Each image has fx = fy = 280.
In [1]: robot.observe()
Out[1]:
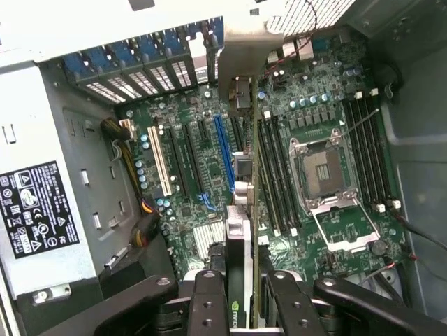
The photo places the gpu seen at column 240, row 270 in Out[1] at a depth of 12.6 centimeters.
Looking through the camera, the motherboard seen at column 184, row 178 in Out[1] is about 35.0 centimeters away.
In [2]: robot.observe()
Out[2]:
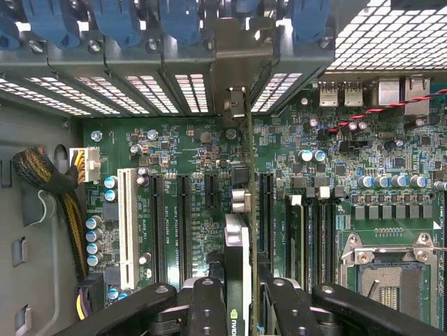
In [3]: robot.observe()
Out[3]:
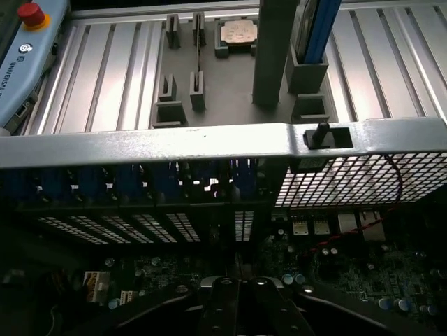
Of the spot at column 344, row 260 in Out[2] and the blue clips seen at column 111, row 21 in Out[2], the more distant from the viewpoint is the spot at column 344, row 260 in Out[2].
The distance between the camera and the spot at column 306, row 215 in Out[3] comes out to 23.6 centimeters.
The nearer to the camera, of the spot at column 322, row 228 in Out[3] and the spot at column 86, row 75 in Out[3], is the spot at column 322, row 228 in Out[3].
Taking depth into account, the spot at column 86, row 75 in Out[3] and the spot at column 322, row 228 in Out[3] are 36.0 centimeters apart.
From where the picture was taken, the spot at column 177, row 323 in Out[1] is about 9.6 centimeters away.
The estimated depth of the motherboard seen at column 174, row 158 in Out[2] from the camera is 20.7 centimeters.
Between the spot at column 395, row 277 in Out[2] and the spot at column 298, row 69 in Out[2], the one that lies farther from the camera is the spot at column 395, row 277 in Out[2].
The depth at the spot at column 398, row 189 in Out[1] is 35.2 centimeters.
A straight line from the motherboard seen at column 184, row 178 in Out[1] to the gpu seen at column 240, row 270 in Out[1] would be 23.4 centimeters long.
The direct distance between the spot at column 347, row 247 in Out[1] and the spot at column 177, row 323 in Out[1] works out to 26.8 centimeters.
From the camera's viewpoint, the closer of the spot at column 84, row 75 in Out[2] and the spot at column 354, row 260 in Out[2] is the spot at column 84, row 75 in Out[2].
